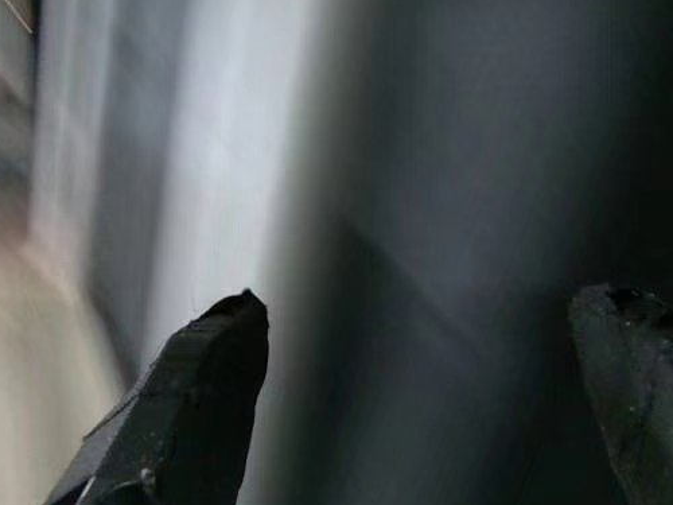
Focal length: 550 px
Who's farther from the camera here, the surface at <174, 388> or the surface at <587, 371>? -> surface at <587, 371>
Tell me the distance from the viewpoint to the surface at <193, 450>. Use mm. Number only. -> 68
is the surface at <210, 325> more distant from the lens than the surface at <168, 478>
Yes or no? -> Yes.
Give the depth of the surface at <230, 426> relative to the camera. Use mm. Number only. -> 80
